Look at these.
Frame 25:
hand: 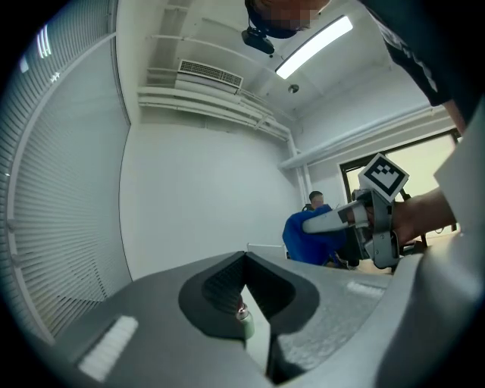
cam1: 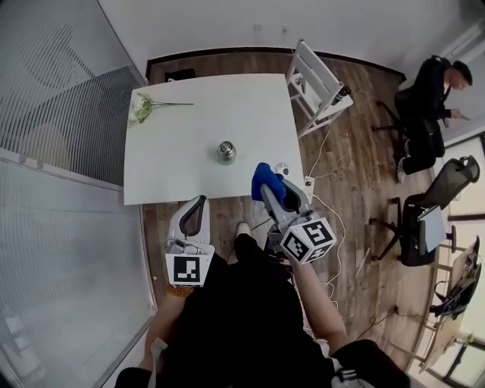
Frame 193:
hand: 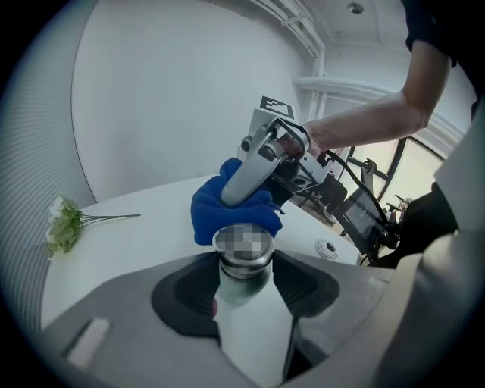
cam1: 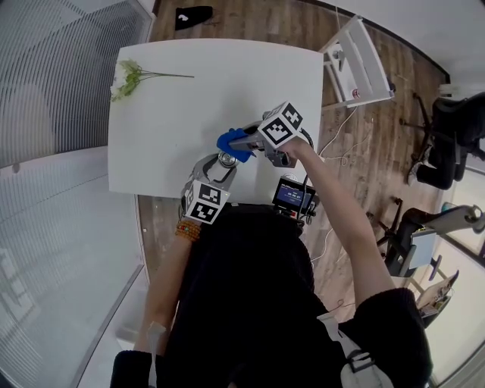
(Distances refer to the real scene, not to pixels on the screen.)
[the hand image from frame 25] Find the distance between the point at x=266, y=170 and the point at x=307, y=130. Approximately 133 cm.
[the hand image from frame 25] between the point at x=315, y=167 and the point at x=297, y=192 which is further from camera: It would be the point at x=297, y=192.
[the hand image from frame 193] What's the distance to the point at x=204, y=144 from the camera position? About 124 cm.
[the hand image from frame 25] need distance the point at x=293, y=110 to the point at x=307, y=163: Somewhere around 133 cm.
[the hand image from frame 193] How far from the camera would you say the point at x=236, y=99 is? Depth: 114 cm.
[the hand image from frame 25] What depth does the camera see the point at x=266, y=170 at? About 227 cm.
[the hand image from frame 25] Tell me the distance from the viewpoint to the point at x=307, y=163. 243 cm from the camera.
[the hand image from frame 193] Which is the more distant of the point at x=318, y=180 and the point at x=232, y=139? The farther one is the point at x=232, y=139.
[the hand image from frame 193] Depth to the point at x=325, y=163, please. Looks like 15 cm.
